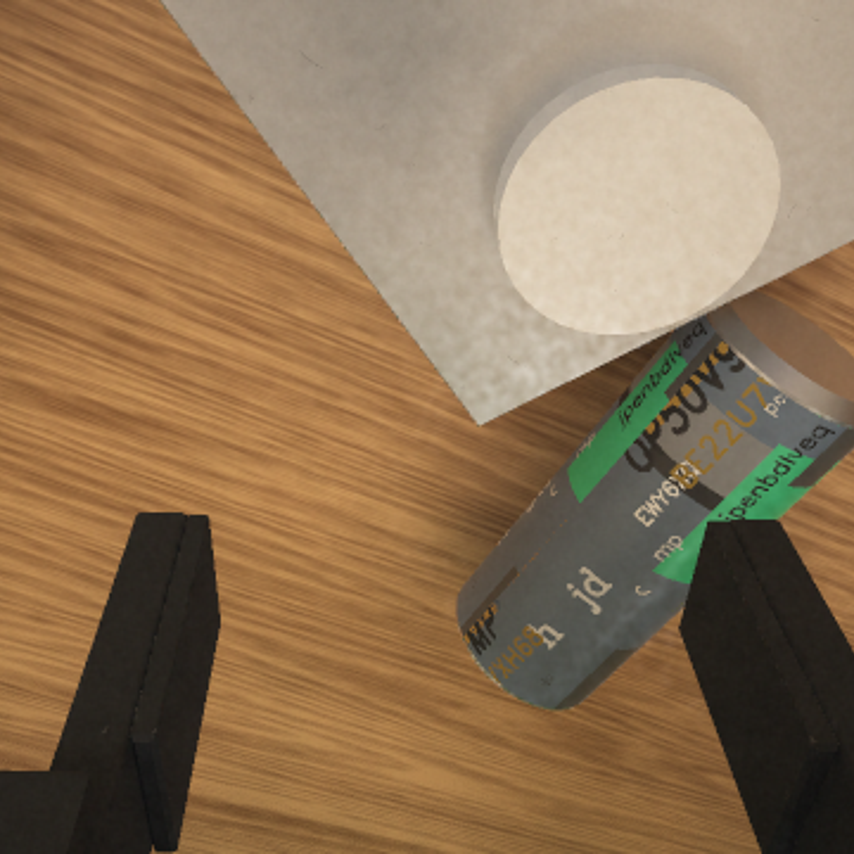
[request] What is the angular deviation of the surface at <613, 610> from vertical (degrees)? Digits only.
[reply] 79
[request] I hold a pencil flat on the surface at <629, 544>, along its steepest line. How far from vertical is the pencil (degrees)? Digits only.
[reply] 58
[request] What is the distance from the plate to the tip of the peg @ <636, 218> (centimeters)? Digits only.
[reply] 0.8
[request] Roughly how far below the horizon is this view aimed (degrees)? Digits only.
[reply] 52
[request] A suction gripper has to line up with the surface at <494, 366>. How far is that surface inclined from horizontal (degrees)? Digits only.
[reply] 0
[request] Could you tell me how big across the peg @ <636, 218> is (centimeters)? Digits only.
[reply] 5.4
